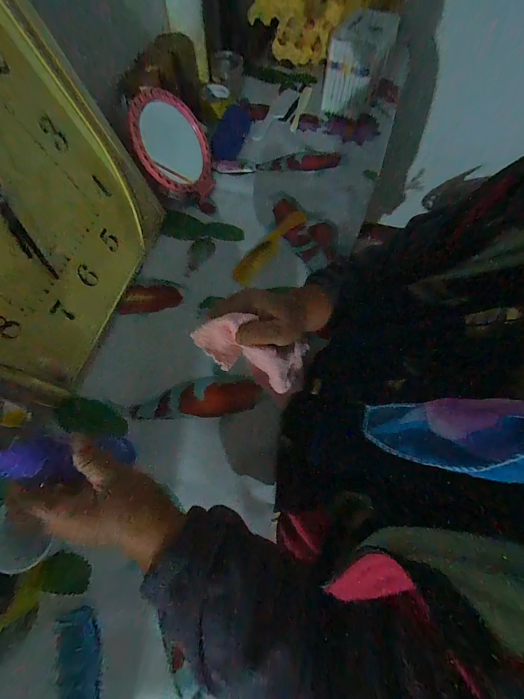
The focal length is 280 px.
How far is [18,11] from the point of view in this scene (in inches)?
11.68

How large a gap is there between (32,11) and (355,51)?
60.7 centimetres

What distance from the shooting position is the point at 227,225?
58.5 centimetres

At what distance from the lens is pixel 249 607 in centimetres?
24.6

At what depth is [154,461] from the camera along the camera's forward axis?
38.8 centimetres

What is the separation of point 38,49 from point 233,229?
353 mm

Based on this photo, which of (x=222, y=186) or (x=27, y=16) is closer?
(x=27, y=16)

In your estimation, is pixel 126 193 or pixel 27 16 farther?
pixel 126 193

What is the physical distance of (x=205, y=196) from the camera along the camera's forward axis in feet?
1.916

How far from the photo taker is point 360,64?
602 mm

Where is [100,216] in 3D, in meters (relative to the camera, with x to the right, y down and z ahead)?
(-0.271, -0.227, 0.456)

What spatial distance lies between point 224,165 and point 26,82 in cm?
37.1

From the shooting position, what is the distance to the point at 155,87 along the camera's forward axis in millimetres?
505

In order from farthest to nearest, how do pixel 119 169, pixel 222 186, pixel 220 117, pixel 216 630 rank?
1. pixel 220 117
2. pixel 222 186
3. pixel 119 169
4. pixel 216 630

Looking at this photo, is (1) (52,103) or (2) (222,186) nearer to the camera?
(1) (52,103)

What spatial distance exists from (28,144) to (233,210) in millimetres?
339

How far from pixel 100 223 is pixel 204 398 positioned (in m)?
0.344

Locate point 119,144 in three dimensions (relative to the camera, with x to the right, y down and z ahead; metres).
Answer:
(-0.238, -0.342, 0.447)

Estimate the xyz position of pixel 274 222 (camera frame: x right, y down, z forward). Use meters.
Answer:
(0.024, -0.271, 0.578)

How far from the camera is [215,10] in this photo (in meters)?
0.480

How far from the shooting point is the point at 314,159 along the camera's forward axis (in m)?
0.650

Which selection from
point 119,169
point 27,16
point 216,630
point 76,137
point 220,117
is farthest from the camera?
point 220,117

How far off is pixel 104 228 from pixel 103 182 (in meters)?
0.072
